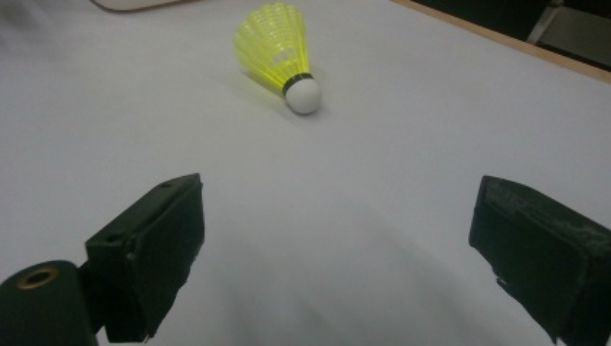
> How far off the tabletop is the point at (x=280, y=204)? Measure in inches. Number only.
0.0
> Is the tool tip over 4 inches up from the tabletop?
No
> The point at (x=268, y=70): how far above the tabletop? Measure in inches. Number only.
0.9
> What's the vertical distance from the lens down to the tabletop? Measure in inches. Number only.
5.8
